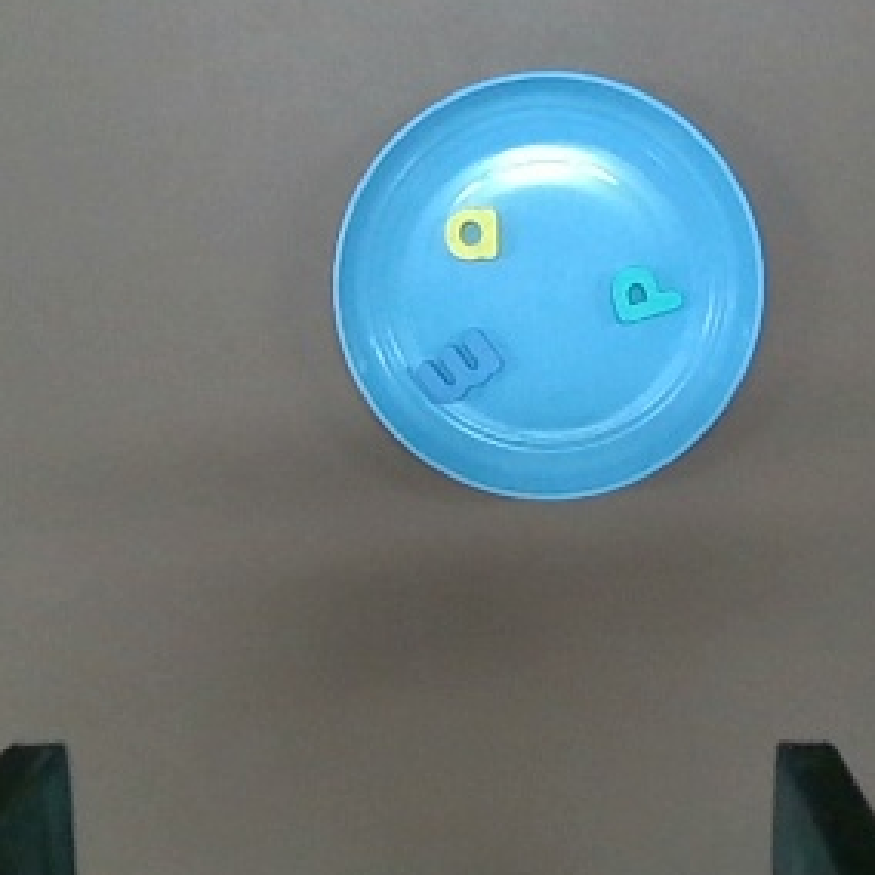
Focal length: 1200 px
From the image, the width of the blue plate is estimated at 195 mm.
